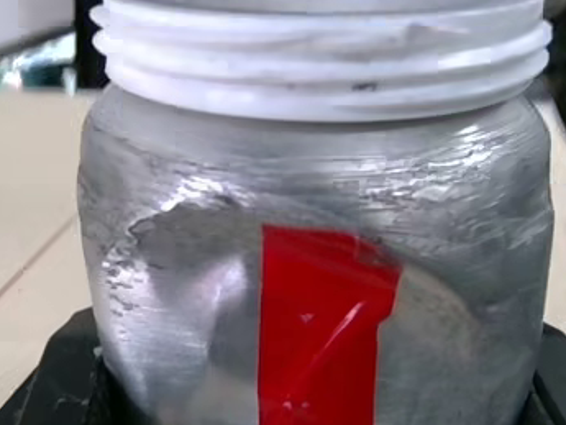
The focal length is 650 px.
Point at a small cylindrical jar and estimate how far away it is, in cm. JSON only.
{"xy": [319, 363], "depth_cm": 5.9}
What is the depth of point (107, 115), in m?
0.065
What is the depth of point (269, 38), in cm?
5.4
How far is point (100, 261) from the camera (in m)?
0.066
